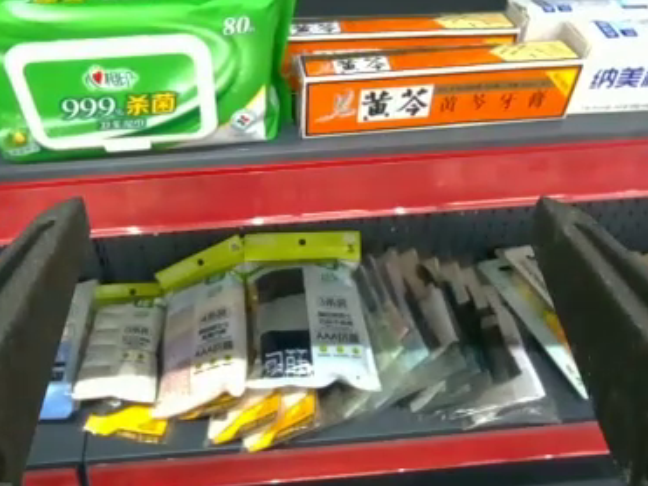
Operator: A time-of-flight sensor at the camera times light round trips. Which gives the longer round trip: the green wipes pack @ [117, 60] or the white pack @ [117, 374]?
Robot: The white pack
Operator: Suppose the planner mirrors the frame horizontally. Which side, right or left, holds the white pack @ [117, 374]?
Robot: Right
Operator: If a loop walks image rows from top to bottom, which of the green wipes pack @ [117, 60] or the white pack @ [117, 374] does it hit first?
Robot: The green wipes pack
